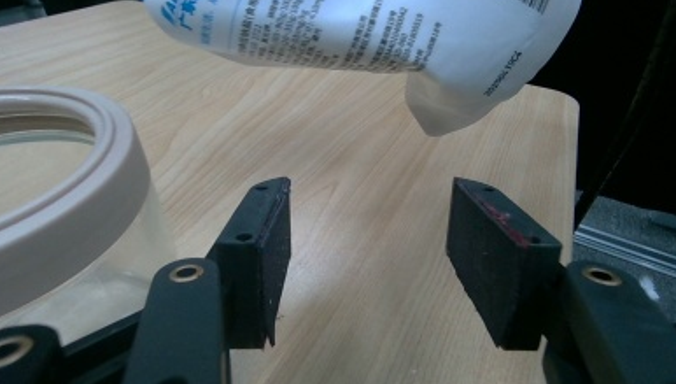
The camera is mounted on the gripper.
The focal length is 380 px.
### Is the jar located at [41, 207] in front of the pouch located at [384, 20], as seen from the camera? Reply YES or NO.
YES

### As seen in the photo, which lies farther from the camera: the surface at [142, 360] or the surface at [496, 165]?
the surface at [496, 165]

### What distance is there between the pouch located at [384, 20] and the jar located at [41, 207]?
approximately 110 millimetres

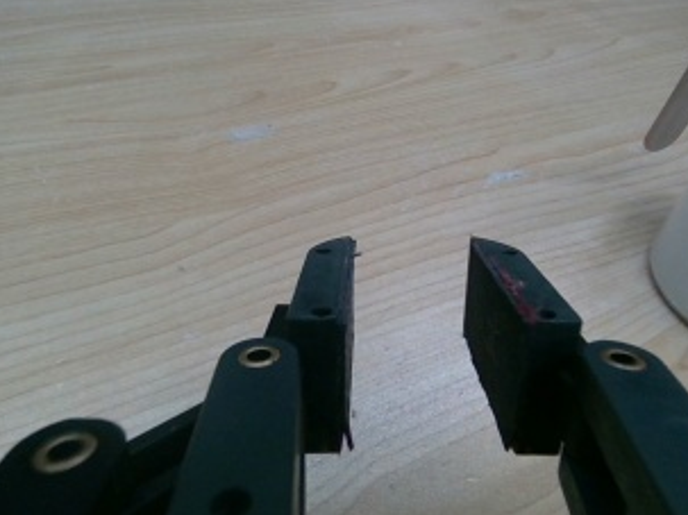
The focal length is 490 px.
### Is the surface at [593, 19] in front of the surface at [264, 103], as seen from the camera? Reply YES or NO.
NO

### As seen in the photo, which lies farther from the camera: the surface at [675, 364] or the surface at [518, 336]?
the surface at [675, 364]

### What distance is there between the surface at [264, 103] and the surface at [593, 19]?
approximately 296 millimetres

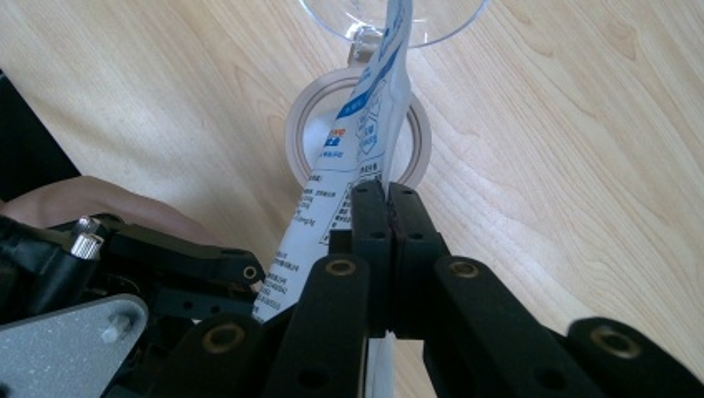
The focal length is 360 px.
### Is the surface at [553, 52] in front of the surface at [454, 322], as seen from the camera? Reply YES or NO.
NO

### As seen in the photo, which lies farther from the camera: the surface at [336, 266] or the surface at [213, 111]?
the surface at [213, 111]

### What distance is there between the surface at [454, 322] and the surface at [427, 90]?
approximately 256 millimetres

